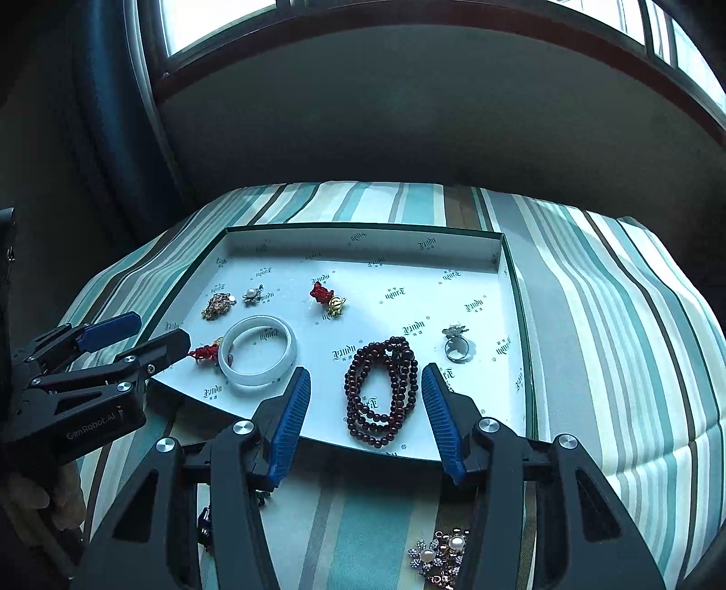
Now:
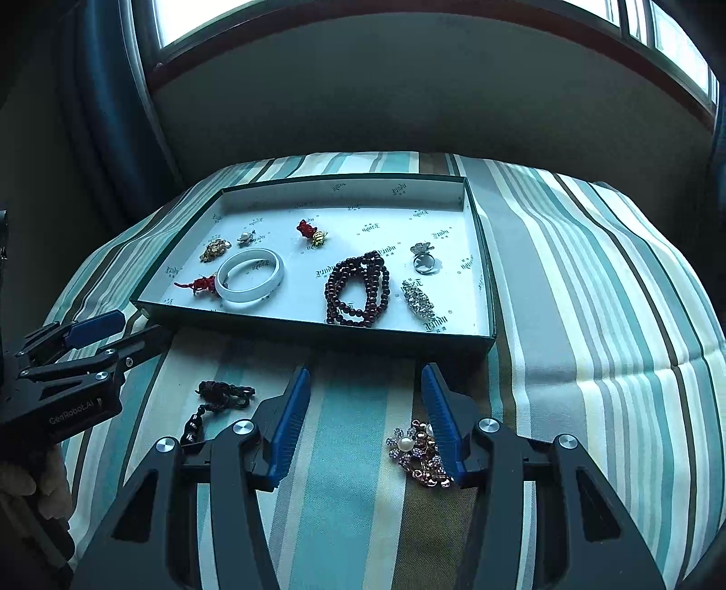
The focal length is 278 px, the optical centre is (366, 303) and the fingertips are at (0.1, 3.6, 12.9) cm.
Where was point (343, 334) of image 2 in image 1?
[367, 454]
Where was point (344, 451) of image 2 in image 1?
[364, 559]
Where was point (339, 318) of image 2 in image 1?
[361, 420]
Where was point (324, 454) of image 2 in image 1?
[344, 561]
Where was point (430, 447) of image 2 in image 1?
[451, 558]
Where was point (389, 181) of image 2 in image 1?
[415, 234]
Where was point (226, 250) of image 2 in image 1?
[231, 308]
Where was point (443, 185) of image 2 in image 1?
[477, 242]
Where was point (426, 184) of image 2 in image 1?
[458, 240]
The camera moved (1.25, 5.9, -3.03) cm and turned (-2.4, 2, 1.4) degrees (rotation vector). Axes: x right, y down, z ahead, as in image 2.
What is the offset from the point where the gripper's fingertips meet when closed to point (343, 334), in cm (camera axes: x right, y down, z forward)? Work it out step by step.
In image 1: (367, 454)
Lens distortion: too large to triangulate
Depth: about 17.2 cm
Right of the camera = (x - centre x) * depth / focal length = (343 - 366) * 17.2 / 278 = -1.4 cm
Down from the camera = (y - centre y) * depth / focal length = (334 - 303) * 17.2 / 278 = 1.9 cm
From the fingertips = (right, down, depth) - fingertips = (-1.4, 1.9, 17.2) - (0.1, 3.6, 12.9) = (-1.5, -1.7, 4.3) cm
Would closing now pinch that exact spot? no
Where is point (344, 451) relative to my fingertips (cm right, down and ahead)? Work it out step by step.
In image 1: (364, 559)
Lens distortion: too large to triangulate
Depth: about 15.0 cm
Right of the camera: about -1.4 cm
Down from the camera: about 8.9 cm
From the fingertips = (right, down, depth) - fingertips = (-1.4, 8.9, 15.0) - (0.1, 3.6, 12.9) = (-1.5, 5.3, 2.1) cm
Would closing now pinch that exact spot? no
